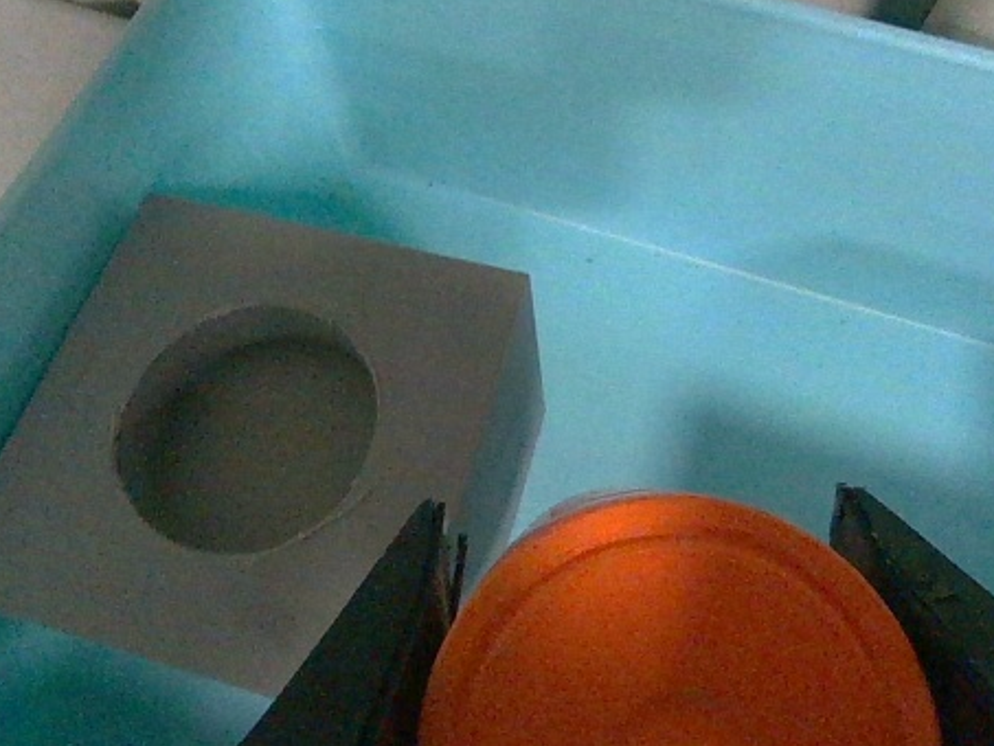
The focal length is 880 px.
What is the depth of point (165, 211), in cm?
19.1
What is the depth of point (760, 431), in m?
0.25
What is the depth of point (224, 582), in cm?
15.4
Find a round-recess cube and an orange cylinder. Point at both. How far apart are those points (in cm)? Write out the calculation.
Round-recess cube: pixel (251, 437), depth ~ 17.3 cm
Orange cylinder: pixel (676, 672), depth ~ 7.2 cm
Gap in the image plane ~ 6.8 cm
Depth gap = 17.3 - 7.2 = 10.1 cm
Total distance = sqrt(gap in the image plane**2 + depth gap**2) = sqrt(6.8**2 + 10.1**2) = 12.2 cm
